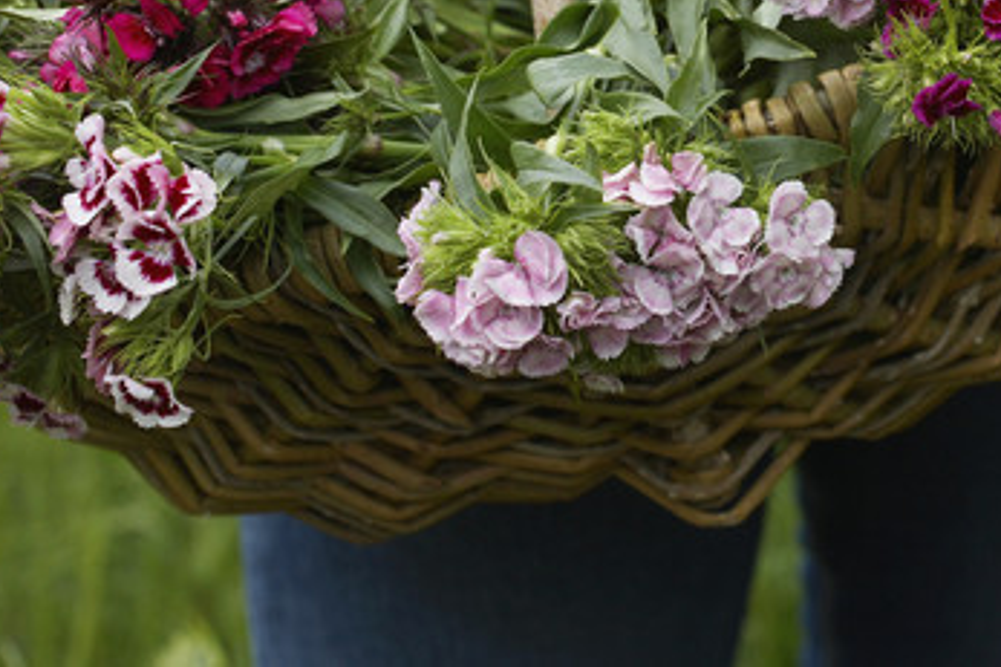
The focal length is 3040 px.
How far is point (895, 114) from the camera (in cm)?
100.4
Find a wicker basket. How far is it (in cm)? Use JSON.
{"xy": [809, 376], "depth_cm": 106.5}
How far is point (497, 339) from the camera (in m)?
0.968
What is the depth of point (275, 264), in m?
1.005
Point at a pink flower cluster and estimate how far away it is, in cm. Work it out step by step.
Position in the image: (656, 281)
Edge pixels: (419, 316), (835, 229)
Size in the image = √((835 − 419)² + (316 − 229)²) = 425 px
Physical size ≈ 13.7 cm
Distance = focal length × physical size ÷ size in the image = 3040 × 13.7 ÷ 425 = 98.0 cm
